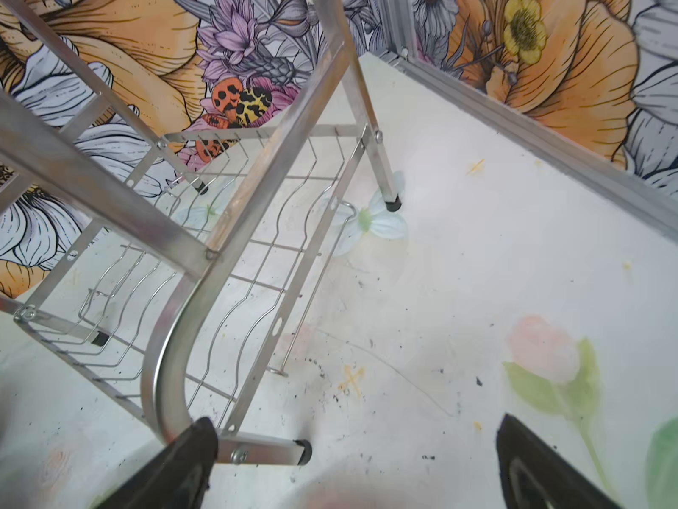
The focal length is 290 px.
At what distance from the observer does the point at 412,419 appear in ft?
0.65

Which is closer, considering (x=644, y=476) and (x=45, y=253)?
(x=644, y=476)

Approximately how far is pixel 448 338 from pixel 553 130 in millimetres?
286

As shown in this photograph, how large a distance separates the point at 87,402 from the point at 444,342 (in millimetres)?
388

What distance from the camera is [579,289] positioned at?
19.9 cm

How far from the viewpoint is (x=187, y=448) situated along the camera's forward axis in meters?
0.08

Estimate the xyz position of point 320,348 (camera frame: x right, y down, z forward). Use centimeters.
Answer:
(-1.5, 7.9, 25.3)

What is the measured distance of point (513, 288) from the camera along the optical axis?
0.22 m

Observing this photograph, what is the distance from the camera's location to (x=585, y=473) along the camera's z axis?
0.495 feet

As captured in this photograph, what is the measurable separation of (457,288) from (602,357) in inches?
3.97

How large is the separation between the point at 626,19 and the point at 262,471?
0.44m

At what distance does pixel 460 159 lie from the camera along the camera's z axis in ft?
0.98

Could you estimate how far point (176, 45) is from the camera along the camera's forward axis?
0.41 meters

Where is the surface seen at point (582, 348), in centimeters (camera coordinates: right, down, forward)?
(16.6, 6.0, 18.1)

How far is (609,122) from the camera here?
269 mm

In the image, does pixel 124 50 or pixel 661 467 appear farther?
pixel 124 50

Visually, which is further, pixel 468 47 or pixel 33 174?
pixel 468 47

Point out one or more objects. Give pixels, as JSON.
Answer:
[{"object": "metal rail", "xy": [573, 168]}]
